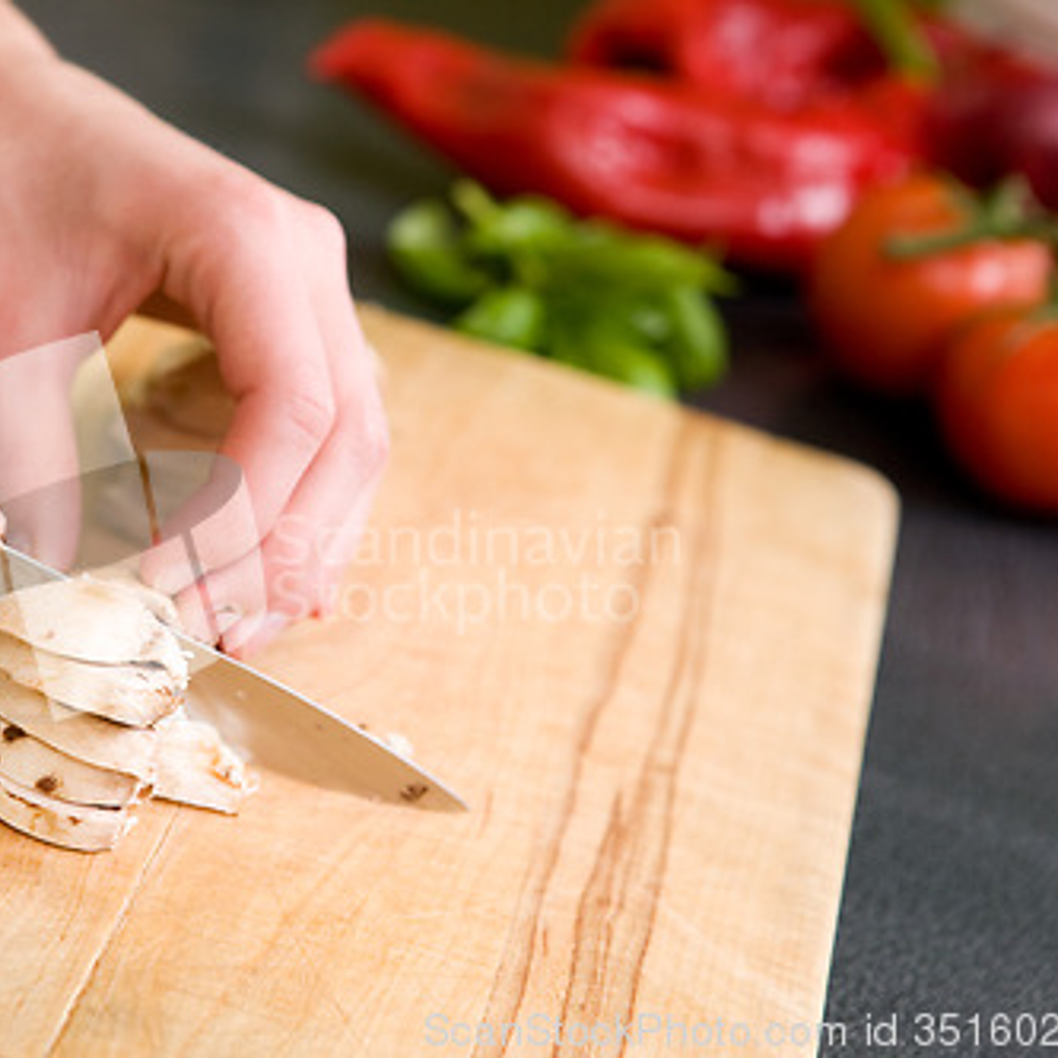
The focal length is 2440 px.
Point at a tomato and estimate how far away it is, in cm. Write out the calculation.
Location: (913, 290)
Opposite edges: (821, 332), (1040, 243)
Size in the image = √((1040 - 821)² + (332 - 243)²) = 236 px
Physical size ≈ 7.3 cm
Depth = focal length · physical size / size in the image = 2440 · 7.3 / 236 = 75.5 cm
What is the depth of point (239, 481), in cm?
52.0
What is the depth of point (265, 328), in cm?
52.7
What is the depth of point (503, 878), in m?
0.517
